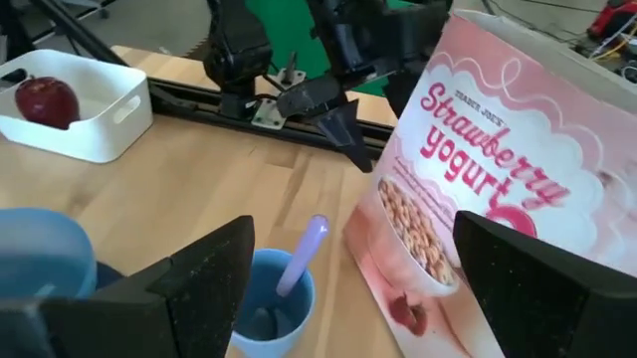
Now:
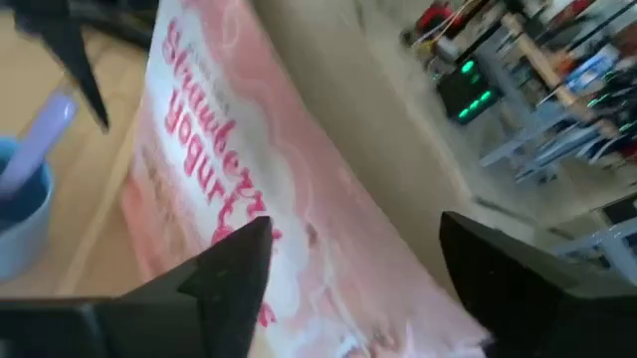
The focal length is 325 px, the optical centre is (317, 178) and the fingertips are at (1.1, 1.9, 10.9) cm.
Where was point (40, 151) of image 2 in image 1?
[306, 260]
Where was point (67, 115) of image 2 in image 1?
[322, 230]
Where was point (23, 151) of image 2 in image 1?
[295, 261]
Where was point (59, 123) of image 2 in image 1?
[318, 236]
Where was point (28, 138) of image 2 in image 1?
[298, 250]
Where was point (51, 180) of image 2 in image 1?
[313, 283]
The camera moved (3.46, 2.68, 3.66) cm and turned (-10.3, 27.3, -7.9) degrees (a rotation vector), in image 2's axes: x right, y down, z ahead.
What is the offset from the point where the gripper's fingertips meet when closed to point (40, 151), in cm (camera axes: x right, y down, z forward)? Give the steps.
Same point in image 1: (306, 260)
Lens distortion: small
With the camera's turn undone = (306, 260) rotated by (10.3, -27.3, 7.9) degrees = (129, 192)
Disparity in x = 129 - 40 = 89 px
Pixels from centre = 129 - 317 = -188 px
Depth = (focal length * move right - pixels from centre * move ahead) / disparity = (325 * 3.46 - (-188) * 3.66) / 89 = (1124.5 - (-688.08)) / 89 = 1812.58 / 89 = 20.4 cm
Right of the camera: about -17.6 cm
Down from the camera: about -1.7 cm
Offset = (right, down, depth) - fingertips = (-17.6, -1.7, 20.4) - (1.1, 1.9, 10.9) = (-18.7, -3.6, 9.5) cm
Between the fingers? no
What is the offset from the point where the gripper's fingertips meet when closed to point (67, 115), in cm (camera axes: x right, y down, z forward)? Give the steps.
Same point in image 1: (322, 230)
Lens distortion: small
With the camera's turn undone = (322, 230) rotated by (10.3, -27.3, 7.9) degrees = (153, 161)
Disparity in x = 153 - 67 = 86 px
Pixels from centre = 153 - 317 = -164 px
Depth = (focal length * move right - pixels from centre * move ahead) / disparity = (325 * 3.46 - (-164) * 3.66) / 86 = (1124.5 - (-600.24)) / 86 = 1724.74 / 86 = 20.1 cm
Right of the camera: about -15.7 cm
Down from the camera: about -3.9 cm
Offset = (right, down, depth) - fingertips = (-15.7, -3.9, 20.1) - (1.1, 1.9, 10.9) = (-16.8, -5.8, 9.2) cm
Between the fingers? no
